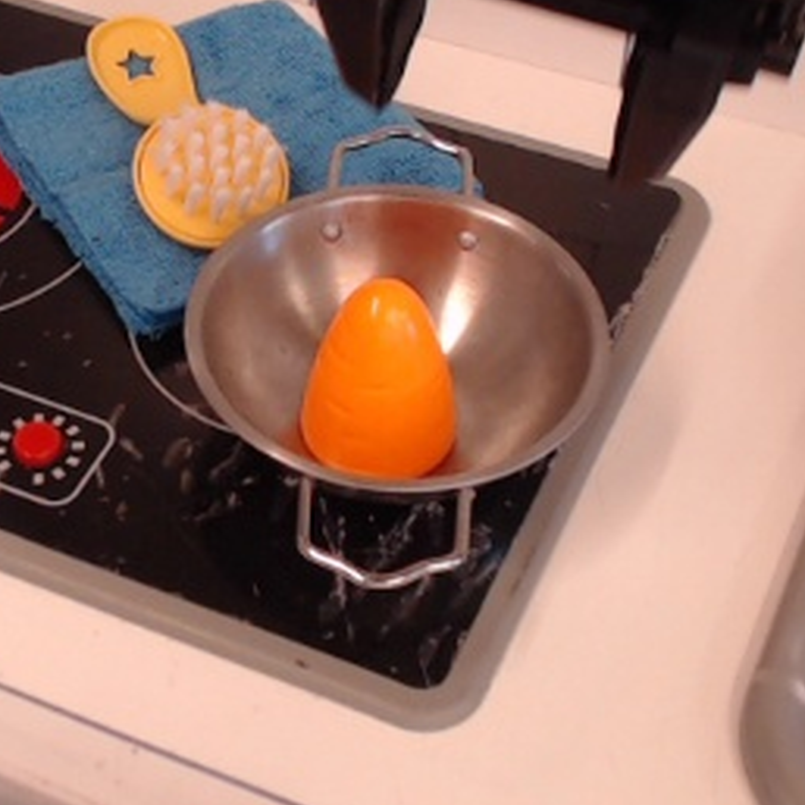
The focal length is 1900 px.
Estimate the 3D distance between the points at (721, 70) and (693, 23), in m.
0.01
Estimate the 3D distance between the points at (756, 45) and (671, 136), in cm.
2.6
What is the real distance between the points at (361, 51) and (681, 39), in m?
0.07
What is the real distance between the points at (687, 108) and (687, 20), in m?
0.02
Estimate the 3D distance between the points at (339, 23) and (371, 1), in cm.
1.1
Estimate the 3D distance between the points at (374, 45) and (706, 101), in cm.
6.5
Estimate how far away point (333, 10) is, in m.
0.37
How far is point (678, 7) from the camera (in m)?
0.35
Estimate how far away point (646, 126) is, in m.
0.36
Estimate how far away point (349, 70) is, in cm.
38.5
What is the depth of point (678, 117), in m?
0.36
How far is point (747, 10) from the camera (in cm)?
34.0
